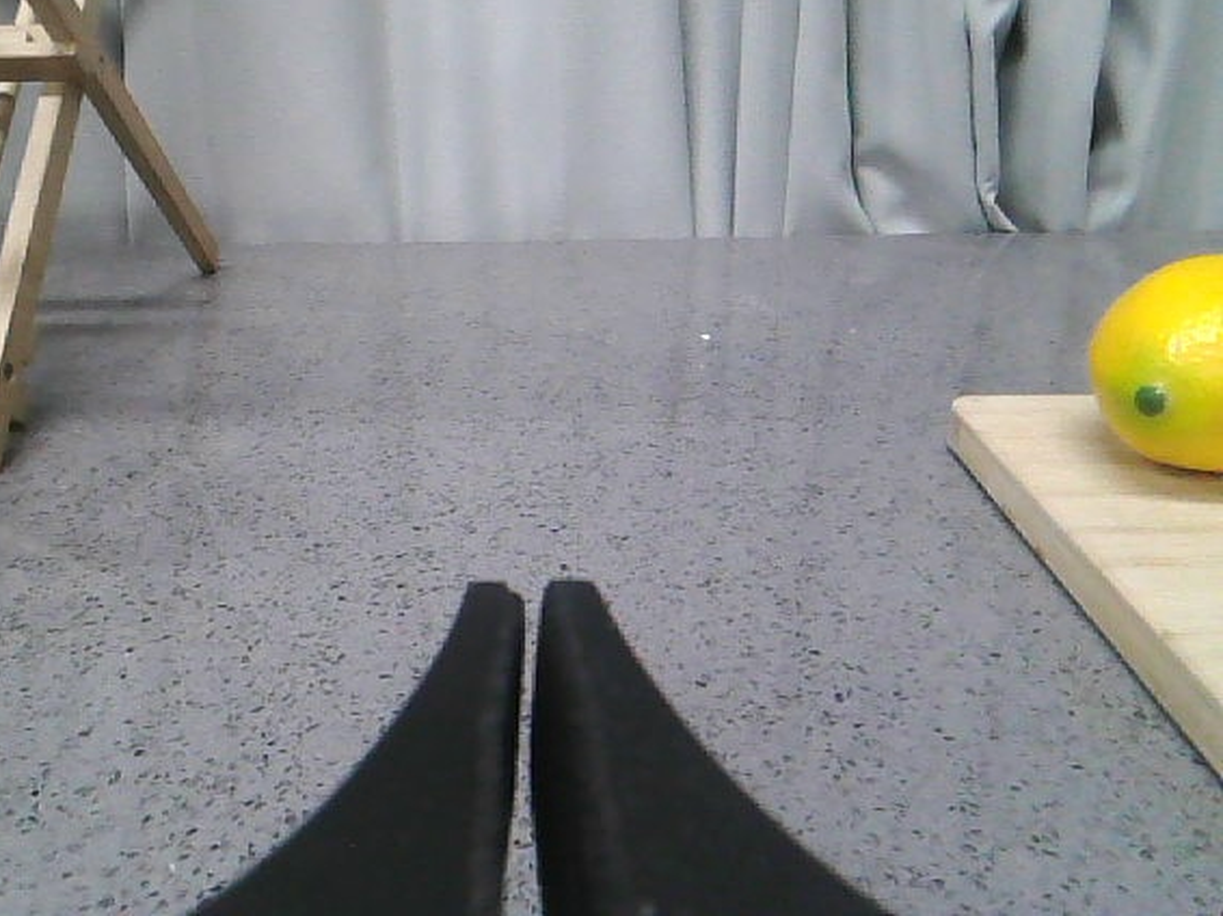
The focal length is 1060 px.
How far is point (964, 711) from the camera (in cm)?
25.8
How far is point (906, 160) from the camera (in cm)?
69.2
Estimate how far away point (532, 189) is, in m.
0.706
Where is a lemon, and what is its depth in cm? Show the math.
Location: (1165, 364)
Endpoints: (1156, 271), (1156, 461)
Span in the image = 461 − 271 = 190 px
Actual span ≈ 5.8 cm
Distance = focal length × actual span / span in the image = 1060 × 5.8 / 190 = 32.4 cm
